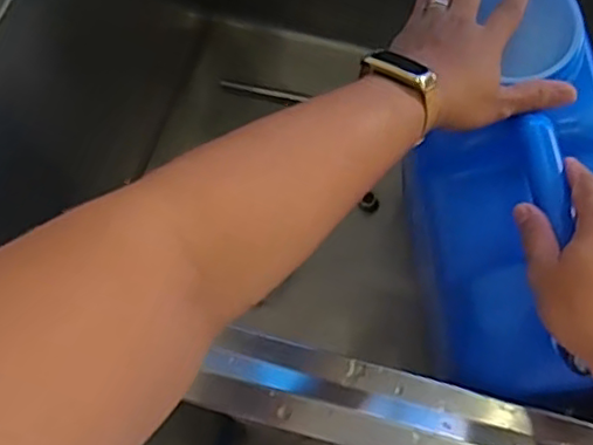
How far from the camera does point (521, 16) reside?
0.50 m

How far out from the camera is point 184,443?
131.9 cm

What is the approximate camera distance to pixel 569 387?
1.556 feet

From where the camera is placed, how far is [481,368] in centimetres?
50.8

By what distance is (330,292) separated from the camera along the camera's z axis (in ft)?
3.10

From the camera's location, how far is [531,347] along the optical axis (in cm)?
48.0

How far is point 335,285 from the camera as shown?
3.102ft

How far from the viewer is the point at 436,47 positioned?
0.48 meters

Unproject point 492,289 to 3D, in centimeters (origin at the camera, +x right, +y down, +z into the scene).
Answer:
(13.8, 4.5, 48.6)

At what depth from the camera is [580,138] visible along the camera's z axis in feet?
1.76

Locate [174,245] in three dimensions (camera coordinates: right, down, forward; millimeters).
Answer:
(-46, 7, 296)
